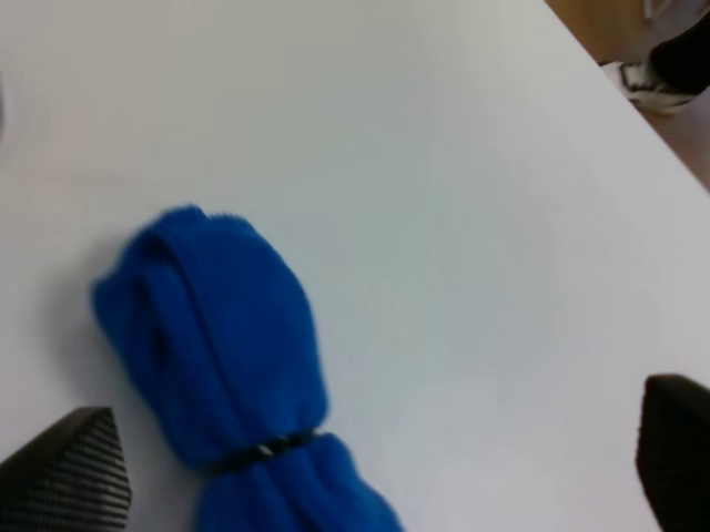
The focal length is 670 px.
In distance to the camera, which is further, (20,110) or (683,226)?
(683,226)

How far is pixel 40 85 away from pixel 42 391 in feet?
0.409

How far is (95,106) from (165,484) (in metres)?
0.153

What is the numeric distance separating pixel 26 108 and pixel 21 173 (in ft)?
0.097

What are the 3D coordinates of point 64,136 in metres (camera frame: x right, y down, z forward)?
(-0.116, -0.052, 0.266)

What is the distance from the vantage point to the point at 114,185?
0.267 meters

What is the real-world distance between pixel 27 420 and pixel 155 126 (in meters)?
0.129

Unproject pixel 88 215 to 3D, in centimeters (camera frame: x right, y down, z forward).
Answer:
(-10.4, -2.0, 25.7)

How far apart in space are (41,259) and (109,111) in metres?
0.072

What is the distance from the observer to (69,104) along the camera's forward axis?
27.2 cm

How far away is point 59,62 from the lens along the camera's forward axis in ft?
0.910

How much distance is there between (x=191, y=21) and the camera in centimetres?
31.0

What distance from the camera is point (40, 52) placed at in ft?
0.905

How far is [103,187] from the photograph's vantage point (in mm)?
264

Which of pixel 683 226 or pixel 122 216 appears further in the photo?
pixel 683 226

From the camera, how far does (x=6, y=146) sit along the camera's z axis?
256 mm

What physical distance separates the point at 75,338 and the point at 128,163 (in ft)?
0.251

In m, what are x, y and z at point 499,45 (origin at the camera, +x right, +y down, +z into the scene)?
(0.081, -0.131, 0.398)

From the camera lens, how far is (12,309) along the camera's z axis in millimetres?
232

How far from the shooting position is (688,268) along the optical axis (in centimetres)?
39.0
